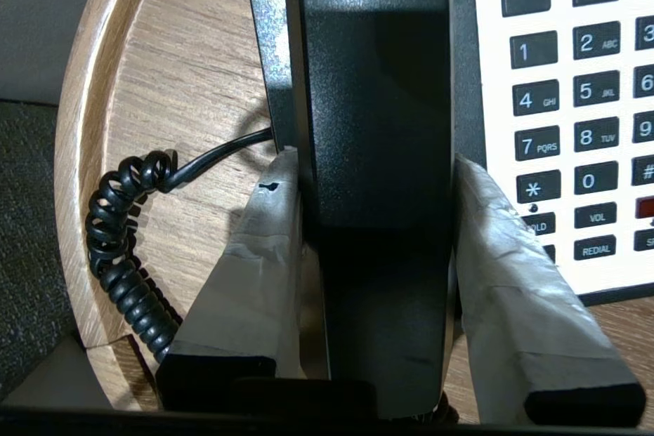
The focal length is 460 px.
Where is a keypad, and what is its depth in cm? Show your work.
Pixel: (595, 38)
Opposite edges: (574, 43), (619, 37)
Span in the image = √((619 - 574)² + (43 - 37)²) = 45 px
Real span ≈ 1.5 cm
Depth = focal length × real span / span in the image = 460 × 1.5 / 45 = 15.3 cm
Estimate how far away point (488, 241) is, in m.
0.080
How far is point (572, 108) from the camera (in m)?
0.149
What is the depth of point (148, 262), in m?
0.193
